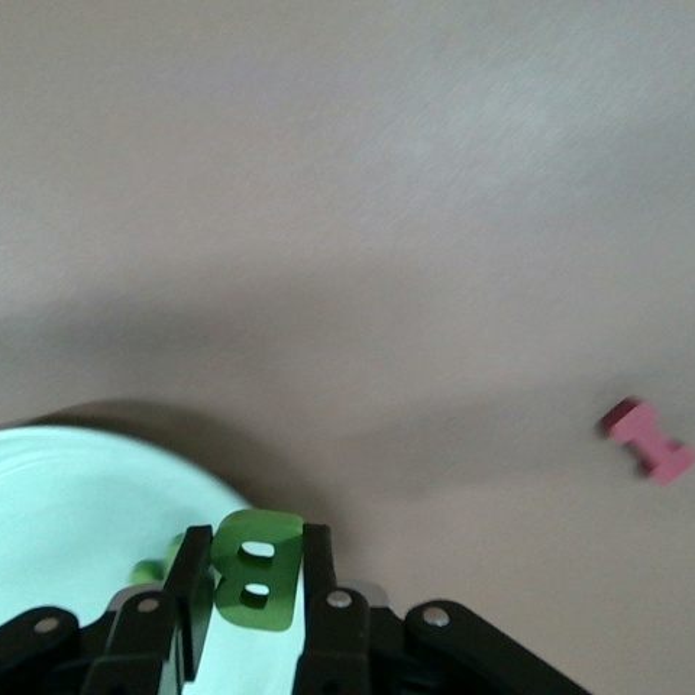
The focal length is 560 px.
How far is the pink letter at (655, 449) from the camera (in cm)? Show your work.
Physical size ≈ 3.5 cm
Opposite edges: (612, 406), (681, 475)
Size in pixels = √((681 − 612)² + (475 − 406)²) = 98 px
Distance = focal length × physical size ÷ size in pixels = 560 × 3.5 ÷ 98 = 20.0 cm
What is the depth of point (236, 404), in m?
0.221
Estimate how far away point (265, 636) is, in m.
0.228
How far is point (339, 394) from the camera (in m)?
0.217
